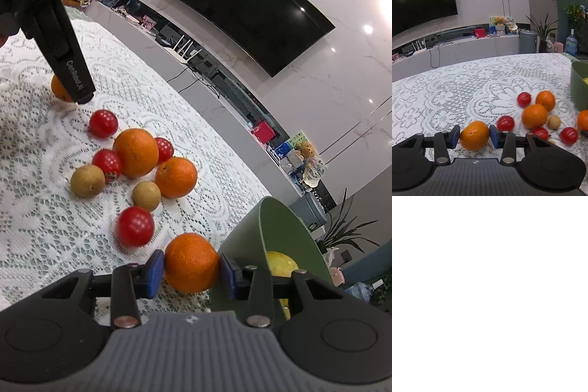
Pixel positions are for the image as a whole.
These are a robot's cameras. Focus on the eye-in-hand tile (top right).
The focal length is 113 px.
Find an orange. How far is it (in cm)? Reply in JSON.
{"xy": [474, 135], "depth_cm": 13.2}
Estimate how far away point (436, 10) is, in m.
1.037
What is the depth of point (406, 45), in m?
1.321
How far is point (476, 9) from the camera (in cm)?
120.2
